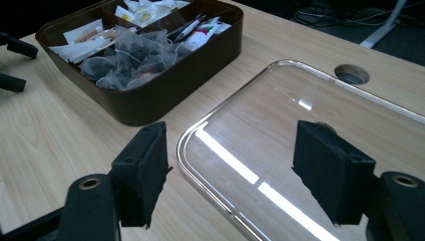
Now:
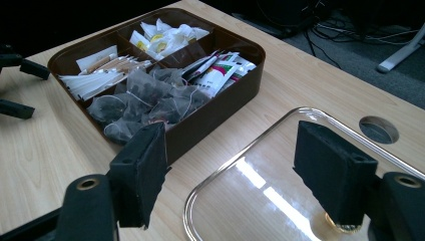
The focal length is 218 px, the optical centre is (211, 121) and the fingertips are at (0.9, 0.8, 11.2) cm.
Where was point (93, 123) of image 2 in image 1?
[85, 80]
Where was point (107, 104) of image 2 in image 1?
[97, 64]
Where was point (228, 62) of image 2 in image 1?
[209, 25]
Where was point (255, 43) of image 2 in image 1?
[233, 5]
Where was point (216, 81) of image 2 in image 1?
[199, 40]
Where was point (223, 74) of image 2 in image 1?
[205, 34]
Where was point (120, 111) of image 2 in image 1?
[110, 71]
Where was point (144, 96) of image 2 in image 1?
[133, 52]
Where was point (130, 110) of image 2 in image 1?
[120, 67]
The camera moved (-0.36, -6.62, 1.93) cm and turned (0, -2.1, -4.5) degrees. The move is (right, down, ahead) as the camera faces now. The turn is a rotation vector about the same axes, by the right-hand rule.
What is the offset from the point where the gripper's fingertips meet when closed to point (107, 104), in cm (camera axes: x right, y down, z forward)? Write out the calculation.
In image 1: (97, 64)
Lens distortion: small
With the camera's turn undone = (97, 64) rotated by (0, 2.1, 4.5) degrees = (112, 57)
Disparity in y = 57 − 104 = -47 px
Pixels from centre = 57 − 121 = -64 px
Depth = (focal length × move down − pixels from centre × move ahead) / disparity = (218 × (-6.62) − (-64) × 1.93) / (-47) = (-1443.16 − (-123.52)) / (-47) = -1319.64 / (-47) = 28.1 cm
Right of the camera = (x − centre x) × depth / focal length = (107 − 211) × 28.1 / 218 = -13.4 cm
Down from the camera = (y − centre y) × depth / focal length = (104 − 121) × 28.1 / 218 = -2.2 cm
From the fingertips = (right, down, depth) − fingertips = (-13.4, -2.2, 28.1) − (0.9, 0.8, 11.2) = (-14.3, -3.0, 16.9) cm
Between the fingers? no
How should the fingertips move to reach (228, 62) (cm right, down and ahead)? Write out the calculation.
In image 1: (209, 25)
Lens distortion: small
With the camera's turn undone = (209, 25) rotated by (0, 2.1, 4.5) degrees = (225, 25)
Disparity in y = 25 − 62 = -37 px
Pixels from centre = 25 − 121 = -96 px
Depth = (focal length × move down − pixels from centre × move ahead) / disparity = (218 × (-6.62) − (-96) × 1.93) / (-37) = (-1443.16 − (-185.28)) / (-37) = -1257.88 / (-37) = 34.0 cm
Right of the camera = (x − centre x) × depth / focal length = (228 − 211) × 34.0 / 218 = 2.7 cm
Down from the camera = (y − centre y) × depth / focal length = (62 − 121) × 34.0 / 218 = -9.2 cm
From the fingertips = (right, down, depth) − fingertips = (2.7, -9.2, 34.0) − (0.9, 0.8, 11.2) = (1.8, -10.0, 22.8) cm
Between the fingers? no
